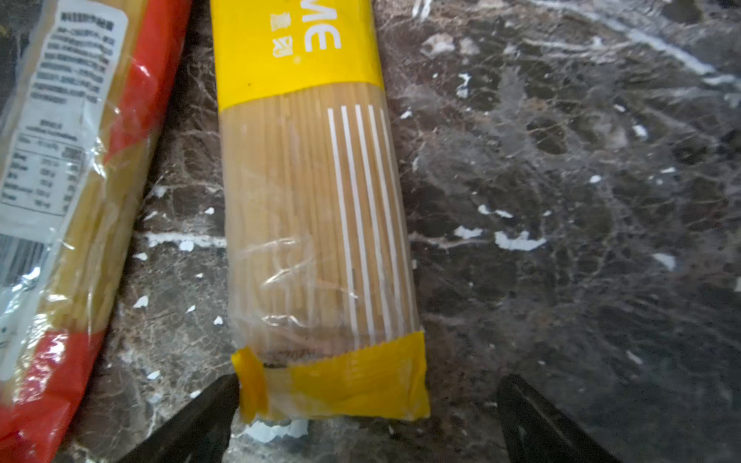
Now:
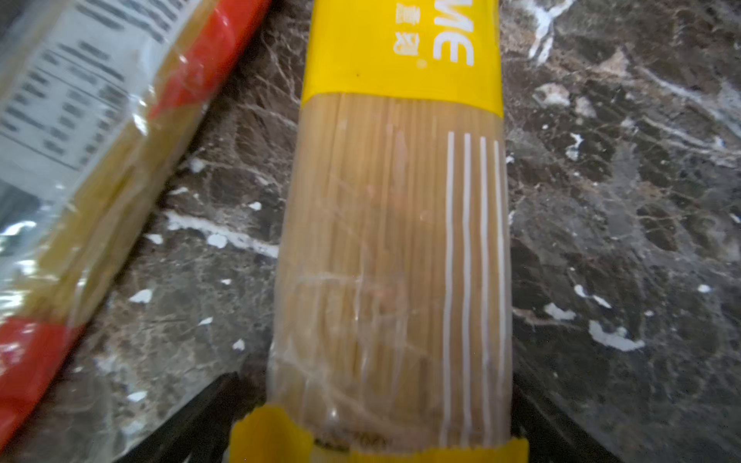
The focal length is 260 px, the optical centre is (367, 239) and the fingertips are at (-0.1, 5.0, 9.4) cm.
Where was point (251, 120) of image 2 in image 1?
[193, 143]
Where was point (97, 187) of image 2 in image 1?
[80, 225]
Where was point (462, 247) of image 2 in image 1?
[352, 199]
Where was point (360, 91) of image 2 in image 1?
[253, 97]
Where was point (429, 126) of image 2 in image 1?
[314, 109]
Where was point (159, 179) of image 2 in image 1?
[130, 209]
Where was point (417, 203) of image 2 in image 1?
[313, 174]
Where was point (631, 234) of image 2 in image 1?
[523, 149]
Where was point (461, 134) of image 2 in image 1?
[338, 108]
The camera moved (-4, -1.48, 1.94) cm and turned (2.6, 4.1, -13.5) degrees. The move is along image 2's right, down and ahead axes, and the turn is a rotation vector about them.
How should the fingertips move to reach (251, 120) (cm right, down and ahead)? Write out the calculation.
Match in image 1: (193, 143)
Lens distortion: small
Without the rotation = (193, 143) rotated by (-2.6, -4.1, 13.5) degrees = (196, 111)
Parallax in x = 196 − 251 = -55 px
Pixels from centre = 196 − 367 = -171 px
Depth = (focal length × move right − pixels from centre × move ahead) / parallax = (260 × (-4) − (-171) × 1.94) / (-55) = (-1040 − (-331.74)) / (-55) = -708.26 / (-55) = 12.9 cm
Right of the camera ≈ -5.8 cm
Down from the camera ≈ -5.5 cm
From the fingertips = (right, down, depth) − fingertips = (-5.8, -5.5, 12.9) − (-0.1, 5.0, 9.4) = (-5.7, -10.5, 3.5) cm
Between the fingers? no
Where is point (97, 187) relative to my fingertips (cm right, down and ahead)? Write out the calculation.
Match in image 1: (80, 225)
Lens distortion: small
Without the rotation = (80, 225) rotated by (-2.6, -4.1, 13.5) degrees = (49, 162)
Parallax in x = 49 − 97 = -48 px
Pixels from centre = 49 − 367 = -318 px
Depth = (focal length × move right − pixels from centre × move ahead) / parallax = (260 × (-4) − (-318) × 1.94) / (-48) = (-1040 − (-616.92)) / (-48) = -423.08 / (-48) = 8.8 cm
Right of the camera = (x − centre x) × depth / focal length = (97 − 367) × 8.8 / 260 = -9.1 cm
Down from the camera = (y − centre y) × depth / focal length = (187 − 239) × 8.8 / 260 = -1.8 cm
From the fingertips = (right, down, depth) − fingertips = (-9.1, -1.8, 8.8) − (-0.1, 5.0, 9.4) = (-9.0, -6.8, -0.6) cm
Between the fingers? no
